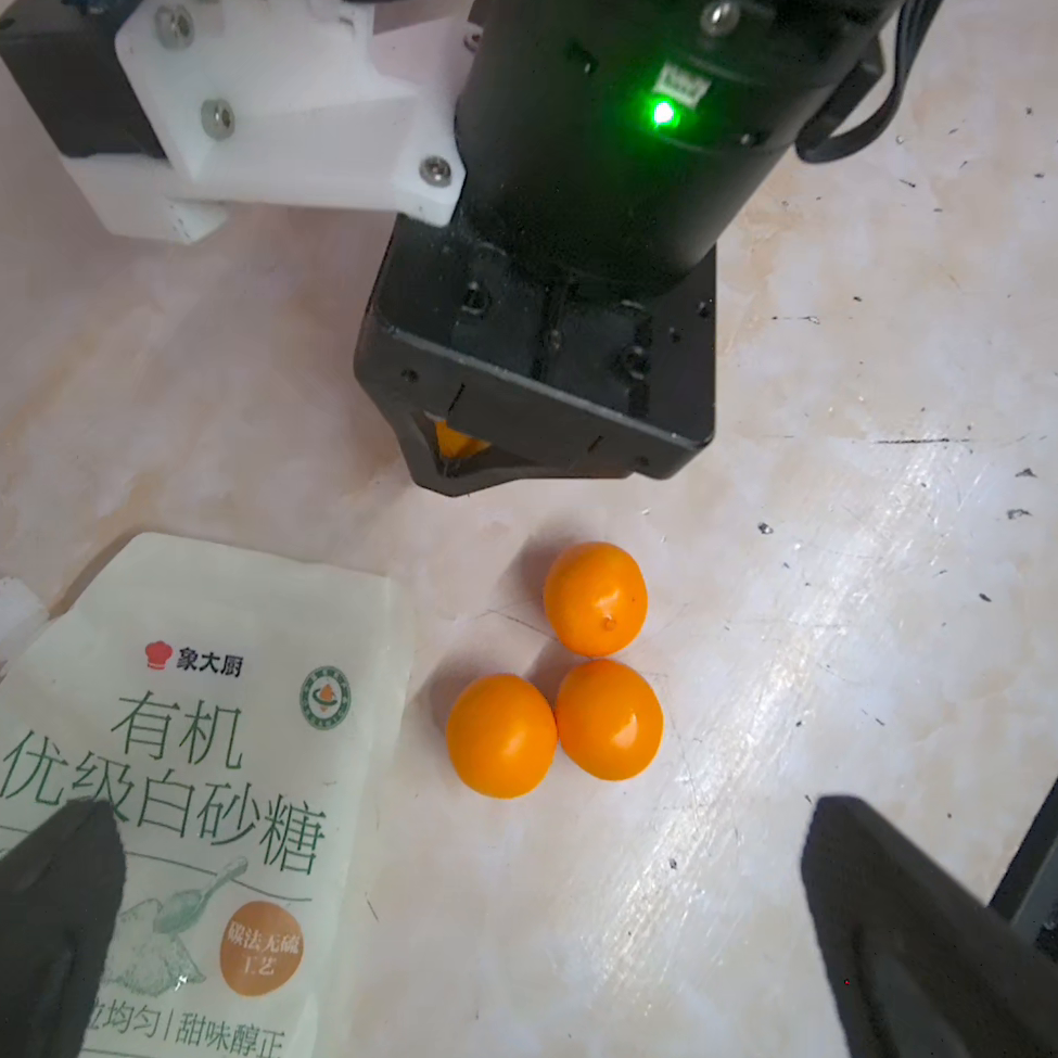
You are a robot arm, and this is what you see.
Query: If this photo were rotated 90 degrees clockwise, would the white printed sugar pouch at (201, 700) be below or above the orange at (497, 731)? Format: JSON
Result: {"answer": "above"}
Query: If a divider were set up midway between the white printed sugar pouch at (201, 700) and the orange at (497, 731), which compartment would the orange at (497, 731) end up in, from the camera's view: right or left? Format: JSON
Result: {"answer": "right"}
